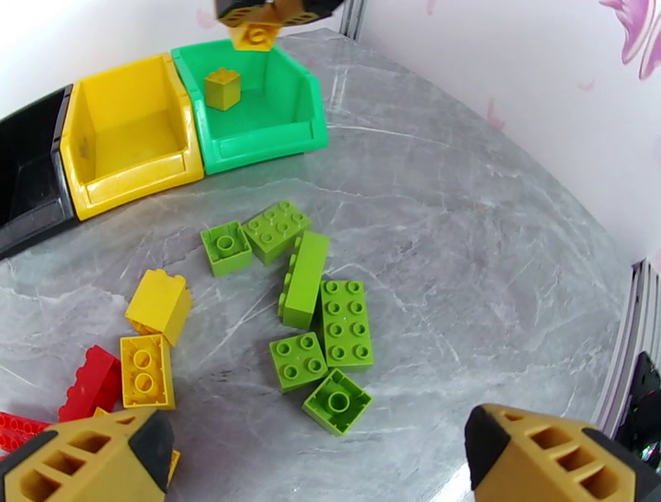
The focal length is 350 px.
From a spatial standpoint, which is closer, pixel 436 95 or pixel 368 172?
pixel 368 172

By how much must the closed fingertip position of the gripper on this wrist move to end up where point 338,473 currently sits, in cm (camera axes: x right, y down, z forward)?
(0.9, 9.2, 10.4)

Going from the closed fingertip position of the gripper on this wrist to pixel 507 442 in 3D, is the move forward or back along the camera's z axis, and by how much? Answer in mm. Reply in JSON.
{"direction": "back", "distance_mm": 24}

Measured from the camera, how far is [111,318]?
0.227m

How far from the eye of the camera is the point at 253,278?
0.264 meters

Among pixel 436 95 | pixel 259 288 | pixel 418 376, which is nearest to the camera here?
pixel 418 376

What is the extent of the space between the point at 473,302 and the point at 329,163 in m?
0.195

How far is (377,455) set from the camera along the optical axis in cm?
20.3

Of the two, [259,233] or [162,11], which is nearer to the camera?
[259,233]

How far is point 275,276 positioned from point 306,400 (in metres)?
0.098

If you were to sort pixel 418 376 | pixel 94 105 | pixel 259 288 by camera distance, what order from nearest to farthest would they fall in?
pixel 418 376 → pixel 259 288 → pixel 94 105

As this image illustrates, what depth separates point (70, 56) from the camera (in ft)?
0.967

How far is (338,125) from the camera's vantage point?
1.266ft

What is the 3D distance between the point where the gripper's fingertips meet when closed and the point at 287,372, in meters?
0.125

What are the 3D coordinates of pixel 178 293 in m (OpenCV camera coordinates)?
(-0.094, 0.023, 0.215)

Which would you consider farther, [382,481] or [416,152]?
[416,152]

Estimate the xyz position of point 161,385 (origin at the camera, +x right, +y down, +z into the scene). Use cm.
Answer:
(-10.1, 8.0, 19.3)

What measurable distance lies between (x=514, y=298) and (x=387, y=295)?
0.428 feet

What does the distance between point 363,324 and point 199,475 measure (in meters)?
0.152

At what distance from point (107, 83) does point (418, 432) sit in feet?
1.481

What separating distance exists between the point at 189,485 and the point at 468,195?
0.375 metres

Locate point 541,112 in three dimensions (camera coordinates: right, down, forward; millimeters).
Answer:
(357, -236, 432)

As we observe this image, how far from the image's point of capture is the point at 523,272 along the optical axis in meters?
0.306

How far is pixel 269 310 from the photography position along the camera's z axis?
0.252m

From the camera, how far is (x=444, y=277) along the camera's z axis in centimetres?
29.0

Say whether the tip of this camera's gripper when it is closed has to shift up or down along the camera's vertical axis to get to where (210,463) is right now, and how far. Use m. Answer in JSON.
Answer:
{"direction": "down", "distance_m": 0.084}

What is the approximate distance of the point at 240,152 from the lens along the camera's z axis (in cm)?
28.5
